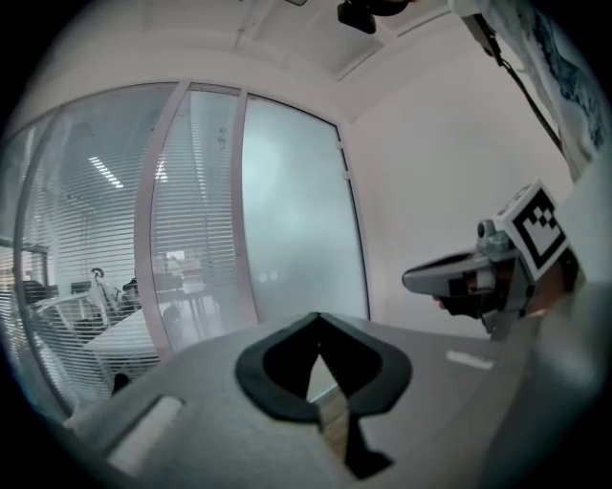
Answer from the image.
In this image, the depth of point (392, 298) is roughly one hundred nine centimetres.
Of point (292, 213) and point (407, 213), the one with the larger depth is point (407, 213).
Measured from the camera, point (296, 160) sits behind point (191, 281) by thirty-nine centimetres.
The vector from point (296, 160) to point (191, 281) has a length of eighty-eight centimetres.
In the real scene, point (218, 313) and point (407, 213) are separated by one hundred thirty-two centimetres, point to point.
Looking through the camera, point (353, 257) is about one hundred two centimetres away.
The straight-line distance between point (392, 298) and point (353, 257) is fifty-five centimetres.
